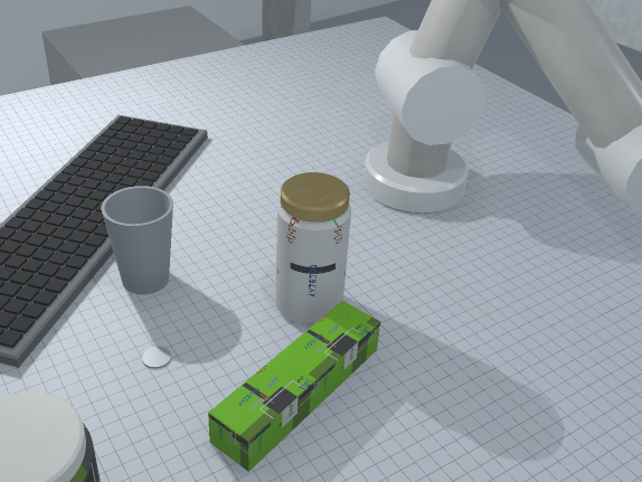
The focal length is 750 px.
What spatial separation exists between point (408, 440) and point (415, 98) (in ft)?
1.161

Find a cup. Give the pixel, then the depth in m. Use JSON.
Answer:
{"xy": [140, 241], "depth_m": 0.684}

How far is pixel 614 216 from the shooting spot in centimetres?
88.5

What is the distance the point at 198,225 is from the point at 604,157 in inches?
17.02

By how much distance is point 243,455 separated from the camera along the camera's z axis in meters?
0.570

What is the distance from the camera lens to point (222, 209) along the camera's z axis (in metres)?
0.856

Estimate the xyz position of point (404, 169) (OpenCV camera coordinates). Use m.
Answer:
(0.095, -0.082, 0.865)

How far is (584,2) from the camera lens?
0.739 meters

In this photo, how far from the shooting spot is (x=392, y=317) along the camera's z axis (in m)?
0.726

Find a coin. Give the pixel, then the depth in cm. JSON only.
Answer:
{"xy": [156, 357], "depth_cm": 66.4}

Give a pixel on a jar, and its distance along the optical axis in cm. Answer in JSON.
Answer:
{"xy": [311, 245], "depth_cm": 64.8}

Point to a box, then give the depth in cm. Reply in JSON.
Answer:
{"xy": [292, 385], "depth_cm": 60.1}

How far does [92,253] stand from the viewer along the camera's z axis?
75.4cm

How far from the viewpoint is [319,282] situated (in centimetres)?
67.4

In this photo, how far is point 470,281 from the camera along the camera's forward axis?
2.546ft

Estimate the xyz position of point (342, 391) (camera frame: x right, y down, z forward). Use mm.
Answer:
(19, 129, 647)
